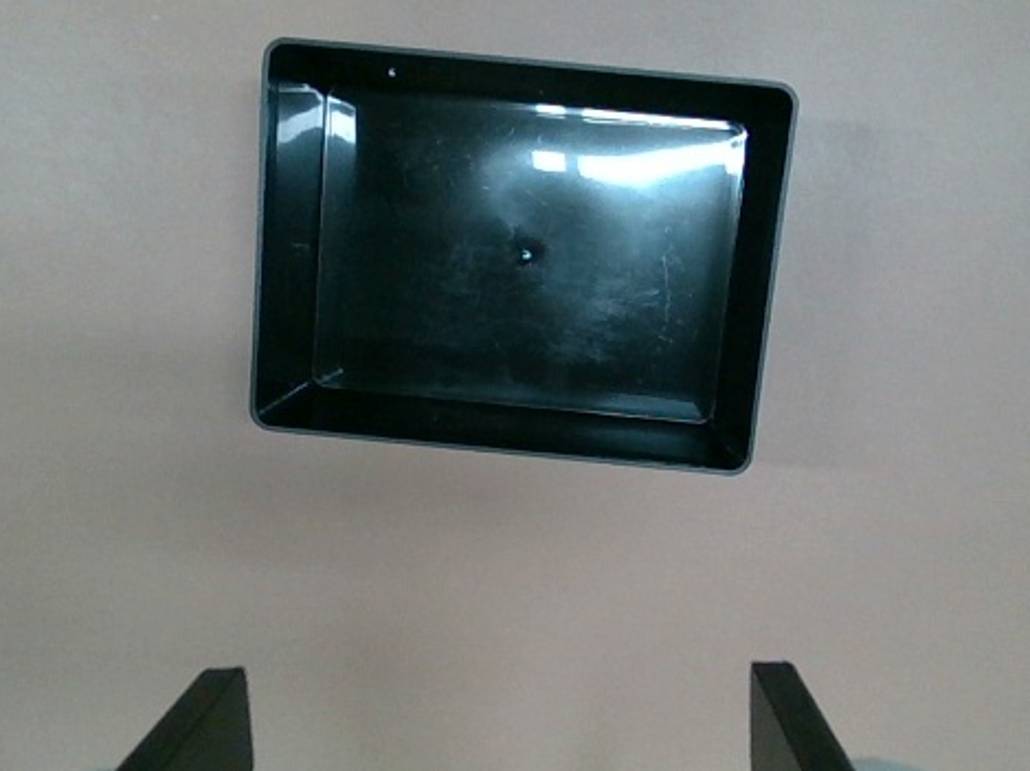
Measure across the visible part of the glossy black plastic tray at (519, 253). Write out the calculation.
True size: about 33.0 cm
Edge pixels: (259, 231), (769, 279)
Size in the image = sqrt((769 - 259)^2 + (279 - 231)^2) = 512 px
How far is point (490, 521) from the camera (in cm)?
65.6
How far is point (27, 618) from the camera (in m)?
0.684
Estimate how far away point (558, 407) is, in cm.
64.0
